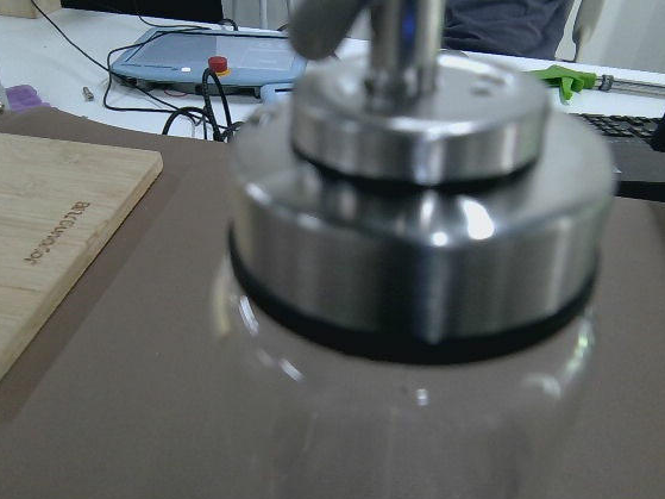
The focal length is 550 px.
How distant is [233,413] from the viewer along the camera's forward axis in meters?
0.27

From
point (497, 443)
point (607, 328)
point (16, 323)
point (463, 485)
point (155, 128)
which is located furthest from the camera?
point (155, 128)

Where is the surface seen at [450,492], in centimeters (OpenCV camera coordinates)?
(5.0, 10.4, 23.5)

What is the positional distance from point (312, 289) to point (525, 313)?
0.402 ft

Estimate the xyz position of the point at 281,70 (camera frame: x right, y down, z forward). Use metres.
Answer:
(-0.079, -0.276, 0.851)

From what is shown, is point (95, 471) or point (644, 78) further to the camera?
point (644, 78)

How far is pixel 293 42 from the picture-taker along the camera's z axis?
237mm

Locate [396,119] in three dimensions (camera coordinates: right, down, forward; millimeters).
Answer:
(31, -63, 269)

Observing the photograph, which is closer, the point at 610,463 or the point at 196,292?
the point at 610,463

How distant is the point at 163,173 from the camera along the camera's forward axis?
45.2cm

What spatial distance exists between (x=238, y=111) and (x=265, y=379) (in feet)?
1.95

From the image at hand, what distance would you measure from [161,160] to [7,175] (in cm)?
11.2

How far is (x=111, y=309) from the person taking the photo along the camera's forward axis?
32.5cm

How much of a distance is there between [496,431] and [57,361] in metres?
0.23

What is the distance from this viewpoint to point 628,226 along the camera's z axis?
0.43 meters

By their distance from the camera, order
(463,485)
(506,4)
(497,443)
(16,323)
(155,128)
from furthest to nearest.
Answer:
(506,4), (155,128), (16,323), (497,443), (463,485)

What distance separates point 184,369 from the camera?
293 mm

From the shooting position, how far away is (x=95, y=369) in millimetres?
289

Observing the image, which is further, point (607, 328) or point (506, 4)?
point (506, 4)

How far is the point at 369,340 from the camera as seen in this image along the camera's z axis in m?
0.27

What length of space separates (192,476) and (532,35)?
1.54 m

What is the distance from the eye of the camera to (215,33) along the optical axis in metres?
0.98

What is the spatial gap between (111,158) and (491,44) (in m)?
1.27
